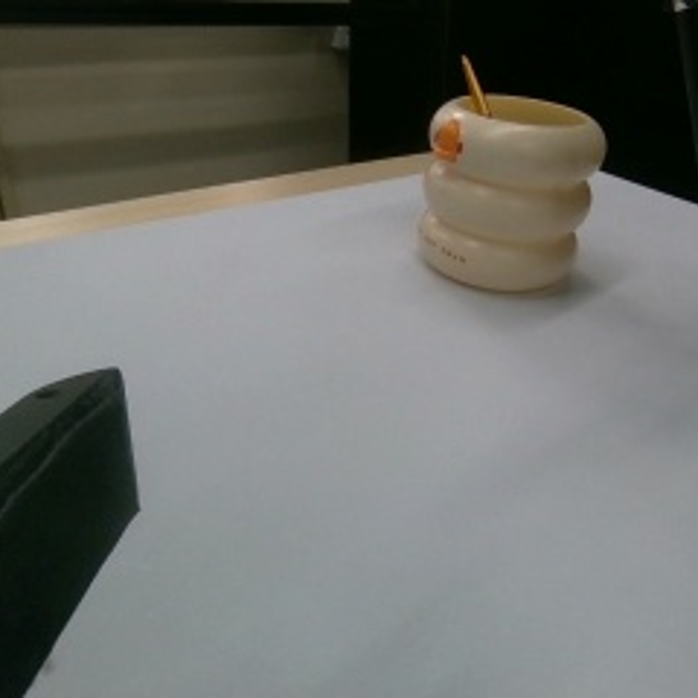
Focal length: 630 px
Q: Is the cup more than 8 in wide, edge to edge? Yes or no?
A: no
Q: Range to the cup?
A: ~13.7 in
